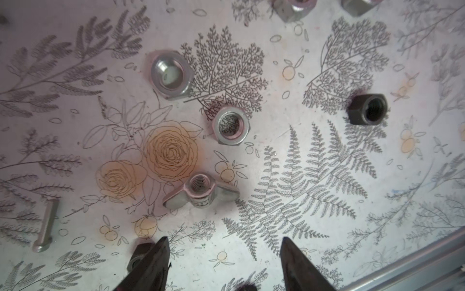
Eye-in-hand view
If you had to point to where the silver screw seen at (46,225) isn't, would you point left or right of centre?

right

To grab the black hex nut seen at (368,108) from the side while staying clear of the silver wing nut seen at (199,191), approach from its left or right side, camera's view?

right

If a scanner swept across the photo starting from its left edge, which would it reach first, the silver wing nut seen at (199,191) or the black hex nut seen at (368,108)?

the silver wing nut

